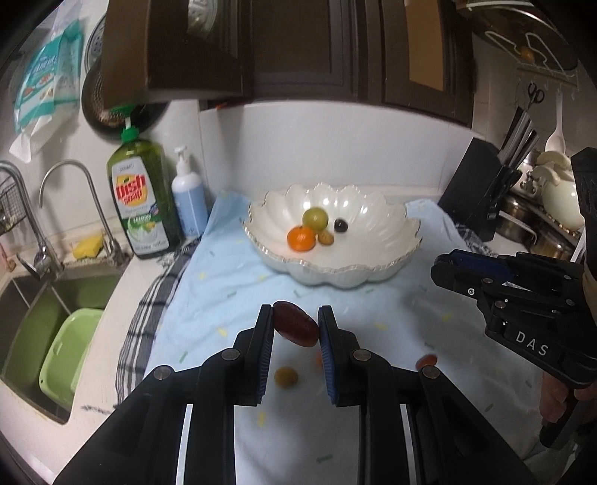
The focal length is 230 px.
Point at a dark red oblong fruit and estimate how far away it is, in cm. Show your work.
Pixel: (293, 324)
Edges: (273, 307), (316, 343)
Span in pixels = sqrt((316 - 273)^2 + (343 - 307)^2) = 56 px
Real span: about 2.9 cm
Distance = focal length * real span / span in pixels = 230 * 2.9 / 56 = 11.9 cm
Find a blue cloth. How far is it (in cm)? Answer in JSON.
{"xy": [403, 319], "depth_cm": 26.4}
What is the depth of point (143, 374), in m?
0.20
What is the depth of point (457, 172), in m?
0.43
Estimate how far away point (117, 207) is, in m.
0.31
